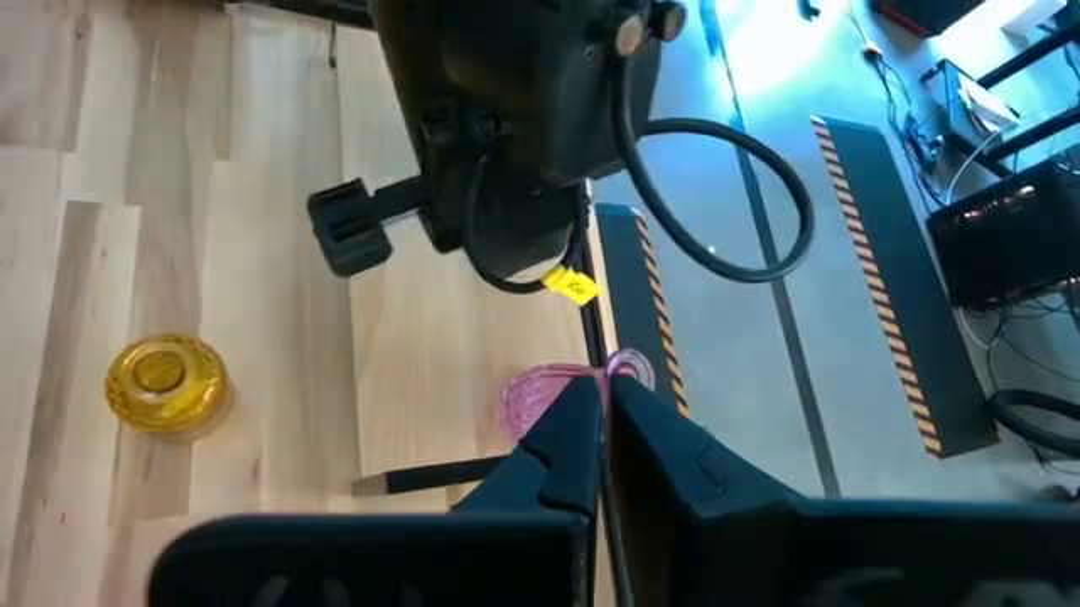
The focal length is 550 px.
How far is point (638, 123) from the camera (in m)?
0.212
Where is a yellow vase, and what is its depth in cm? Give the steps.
Pixel: (166, 380)
Opposite edges: (168, 334), (168, 437)
Apparent span = 437 − 334 = 103 px
Actual span ≈ 6.2 cm
Distance = focal length × actual span ÷ apparent span = 550 × 6.2 ÷ 103 = 33.1 cm
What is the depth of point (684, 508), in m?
0.060
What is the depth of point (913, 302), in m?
2.243
